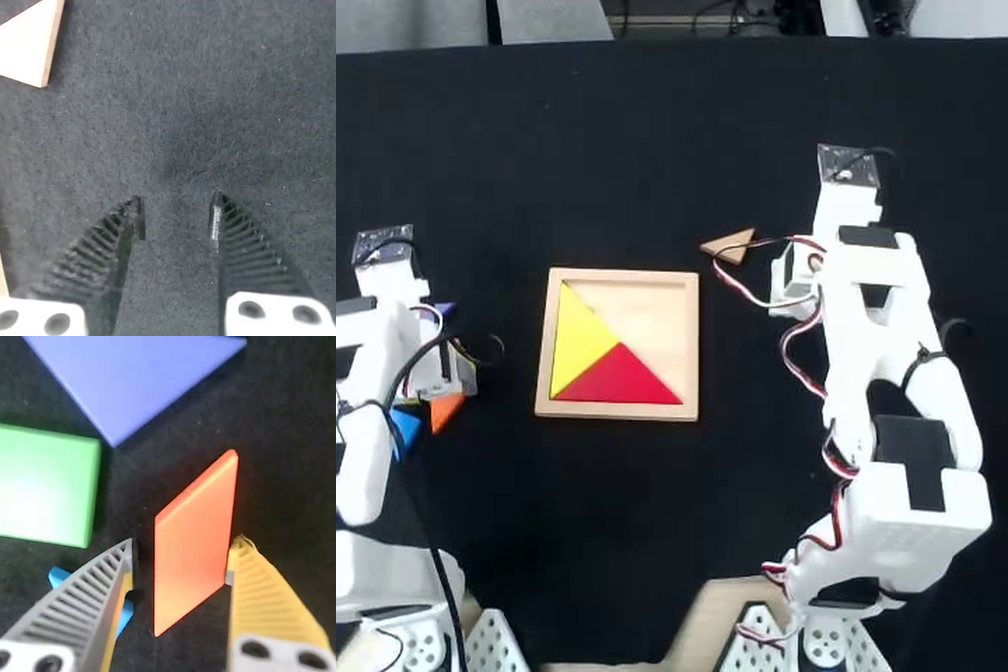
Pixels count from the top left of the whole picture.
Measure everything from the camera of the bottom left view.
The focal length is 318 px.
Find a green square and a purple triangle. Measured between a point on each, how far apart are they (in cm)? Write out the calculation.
Green square: at (37, 484), depth ≈ 9.5 cm
Purple triangle: at (128, 378), depth ≈ 8.8 cm
Difference in the image plane ≈ 4.0 cm
Depth difference = 9.5 − 8.8 = 0.7 cm
Distance = √(difference in the image plane² + depth difference²) = √(4.0² + 0.7²) = 4.1 cm
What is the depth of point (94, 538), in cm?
11.3
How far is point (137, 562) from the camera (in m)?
0.112
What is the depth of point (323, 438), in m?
0.102
